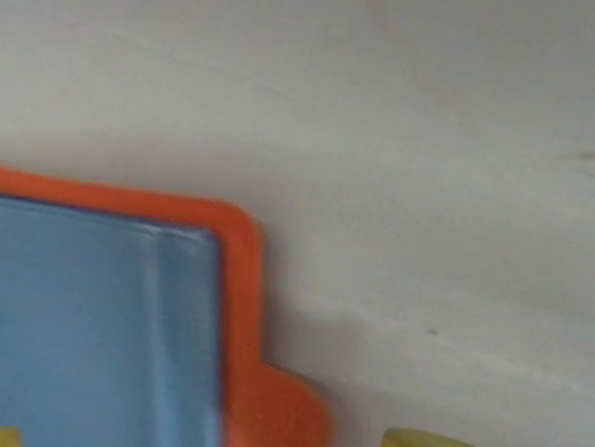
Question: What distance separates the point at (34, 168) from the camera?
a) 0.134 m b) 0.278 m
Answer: a)

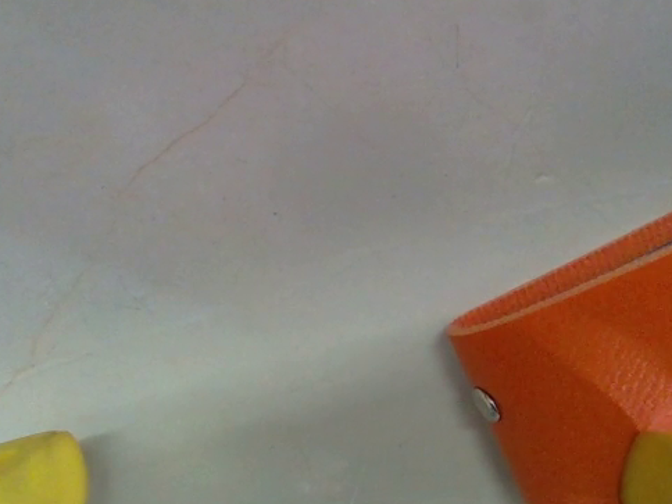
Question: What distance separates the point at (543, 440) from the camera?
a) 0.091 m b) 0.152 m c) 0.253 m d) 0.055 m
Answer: a)

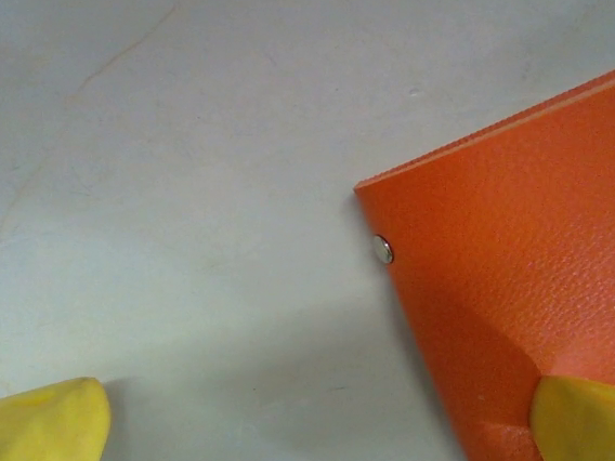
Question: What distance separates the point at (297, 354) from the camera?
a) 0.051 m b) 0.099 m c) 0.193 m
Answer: b)

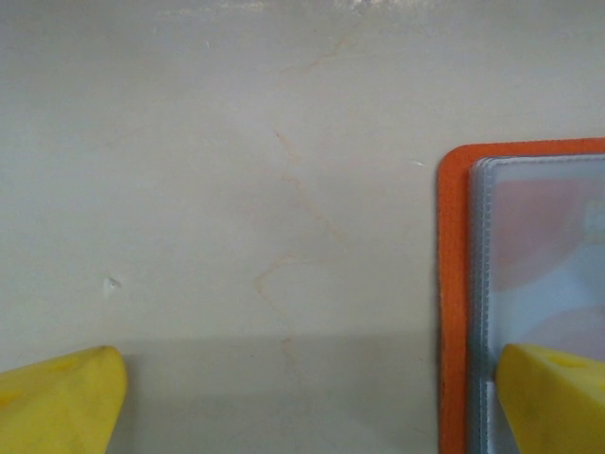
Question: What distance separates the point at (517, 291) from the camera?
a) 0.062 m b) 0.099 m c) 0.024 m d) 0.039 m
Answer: b)

